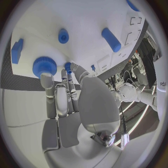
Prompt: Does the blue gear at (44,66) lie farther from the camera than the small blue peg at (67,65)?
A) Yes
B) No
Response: B

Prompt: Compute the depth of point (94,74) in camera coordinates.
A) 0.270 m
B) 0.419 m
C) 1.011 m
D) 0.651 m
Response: A

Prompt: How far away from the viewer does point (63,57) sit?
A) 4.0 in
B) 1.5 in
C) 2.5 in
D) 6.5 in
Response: A

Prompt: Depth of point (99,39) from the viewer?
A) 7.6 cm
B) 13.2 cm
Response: A

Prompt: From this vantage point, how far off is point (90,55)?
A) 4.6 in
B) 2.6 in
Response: A

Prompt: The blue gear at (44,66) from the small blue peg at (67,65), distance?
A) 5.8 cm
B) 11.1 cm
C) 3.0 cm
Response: A

